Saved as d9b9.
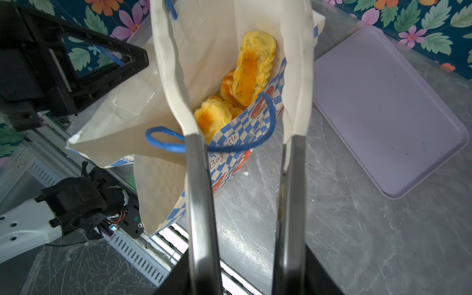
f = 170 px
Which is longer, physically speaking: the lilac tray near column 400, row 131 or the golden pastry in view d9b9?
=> the lilac tray
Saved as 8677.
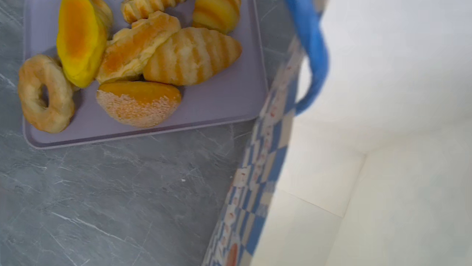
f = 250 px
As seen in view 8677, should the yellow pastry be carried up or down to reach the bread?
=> down
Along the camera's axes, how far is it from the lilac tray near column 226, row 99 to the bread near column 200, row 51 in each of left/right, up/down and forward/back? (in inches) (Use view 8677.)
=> 1.6 inches to the left, 1.8 inches up and 2.1 inches back
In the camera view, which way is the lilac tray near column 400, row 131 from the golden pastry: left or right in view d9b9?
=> right
